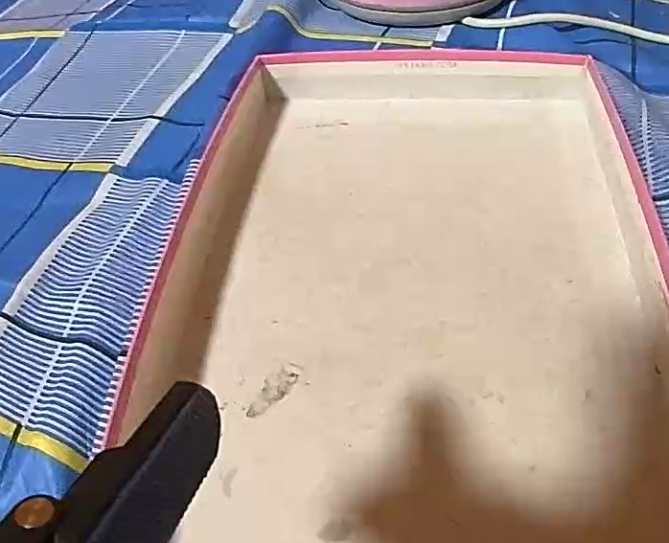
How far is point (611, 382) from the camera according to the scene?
192 millimetres

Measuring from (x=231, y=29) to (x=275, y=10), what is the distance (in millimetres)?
44

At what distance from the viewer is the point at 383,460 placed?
189 mm

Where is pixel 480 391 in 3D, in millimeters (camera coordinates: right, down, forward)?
(50, 43, 199)

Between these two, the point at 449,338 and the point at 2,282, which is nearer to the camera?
the point at 449,338

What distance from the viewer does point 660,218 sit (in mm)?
243

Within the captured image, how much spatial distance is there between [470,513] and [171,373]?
0.12m

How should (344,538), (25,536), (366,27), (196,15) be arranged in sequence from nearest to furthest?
(25,536) < (344,538) < (366,27) < (196,15)

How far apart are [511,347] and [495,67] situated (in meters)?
0.16

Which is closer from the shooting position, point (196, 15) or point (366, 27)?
point (366, 27)

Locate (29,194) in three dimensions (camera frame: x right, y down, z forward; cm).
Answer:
(-18.3, -3.9, 31.3)

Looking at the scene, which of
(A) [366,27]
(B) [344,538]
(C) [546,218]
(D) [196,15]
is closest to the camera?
(B) [344,538]

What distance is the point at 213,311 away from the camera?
0.24 meters

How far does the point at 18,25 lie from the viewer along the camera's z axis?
1.621ft

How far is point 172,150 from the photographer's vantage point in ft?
1.04

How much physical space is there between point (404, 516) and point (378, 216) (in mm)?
133

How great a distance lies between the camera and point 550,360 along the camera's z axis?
0.20 metres

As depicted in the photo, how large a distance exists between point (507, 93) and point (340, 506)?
227 millimetres

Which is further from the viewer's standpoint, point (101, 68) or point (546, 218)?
point (101, 68)

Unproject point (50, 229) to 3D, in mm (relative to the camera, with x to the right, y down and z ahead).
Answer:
(-153, -18, 287)

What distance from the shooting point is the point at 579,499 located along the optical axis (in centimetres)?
16.8

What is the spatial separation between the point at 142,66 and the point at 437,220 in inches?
10.23

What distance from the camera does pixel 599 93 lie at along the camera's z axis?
10.29 inches
